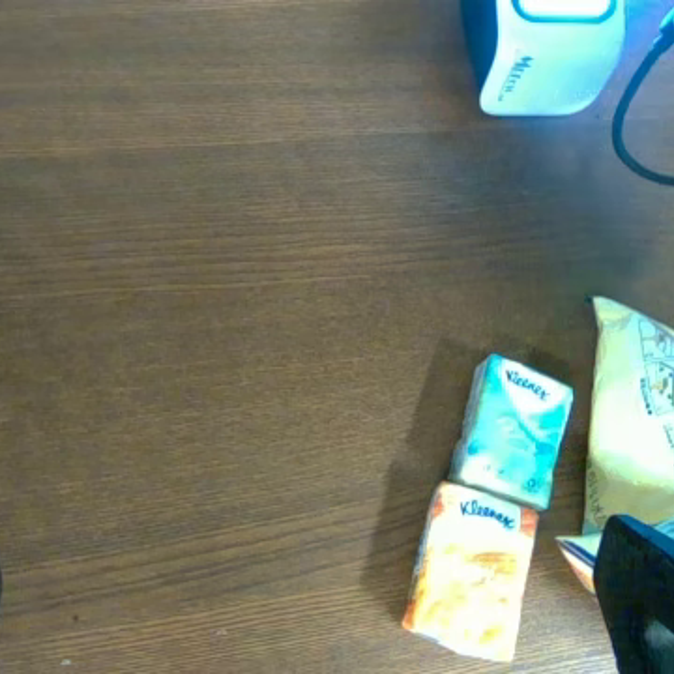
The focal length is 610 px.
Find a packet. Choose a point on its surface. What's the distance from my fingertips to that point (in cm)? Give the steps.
Where the fingertips would meet: at (296, 553), depth ~ 9.5 cm
Packet: at (480, 530), depth ~ 31.2 cm
Forward = object depth - fingertip depth = 31.2 - 9.5 = 21.7 cm
Right of the fingertips ~ 9.3 cm
Down from the fingertips ~ 6.5 cm
Distance = sqrt(forward**2 + right**2 + down**2) = sqrt(21.7**2 + 9.3**2 + 6.5**2) = 24.5 cm
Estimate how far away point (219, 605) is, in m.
0.31
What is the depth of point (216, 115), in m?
0.42
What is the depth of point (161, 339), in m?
0.36
